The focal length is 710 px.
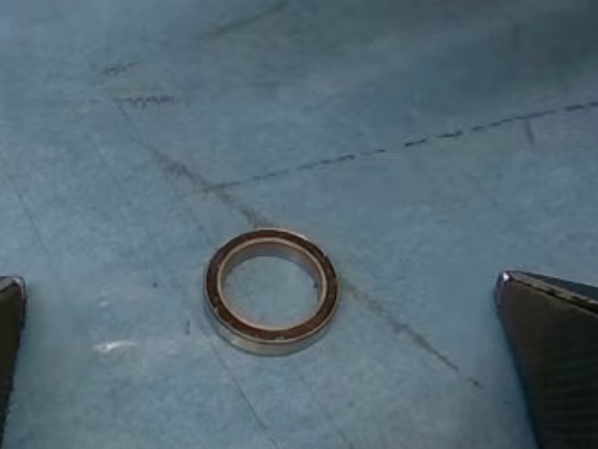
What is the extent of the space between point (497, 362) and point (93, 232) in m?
0.066

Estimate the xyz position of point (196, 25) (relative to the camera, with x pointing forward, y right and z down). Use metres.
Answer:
(0.150, -0.022, -0.043)

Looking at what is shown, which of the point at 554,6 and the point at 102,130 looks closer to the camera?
the point at 102,130

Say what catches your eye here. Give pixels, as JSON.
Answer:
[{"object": "tiny ring", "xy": [271, 287]}]

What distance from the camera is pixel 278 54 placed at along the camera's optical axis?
0.146m

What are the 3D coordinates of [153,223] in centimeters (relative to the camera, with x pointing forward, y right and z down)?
(11.6, -2.5, 0.0)

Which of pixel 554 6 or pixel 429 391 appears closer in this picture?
pixel 429 391

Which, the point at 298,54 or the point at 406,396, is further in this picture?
the point at 298,54

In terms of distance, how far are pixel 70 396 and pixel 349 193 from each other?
0.058 m

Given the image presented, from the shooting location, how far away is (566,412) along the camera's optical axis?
0.295ft

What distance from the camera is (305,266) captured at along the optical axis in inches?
4.42

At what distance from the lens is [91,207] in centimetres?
11.6

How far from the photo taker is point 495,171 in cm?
13.0

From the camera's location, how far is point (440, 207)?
0.124 meters

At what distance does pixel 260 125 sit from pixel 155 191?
0.082ft

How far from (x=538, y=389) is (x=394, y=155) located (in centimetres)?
5.0

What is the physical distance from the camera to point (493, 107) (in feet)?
0.462

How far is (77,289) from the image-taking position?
0.348 ft
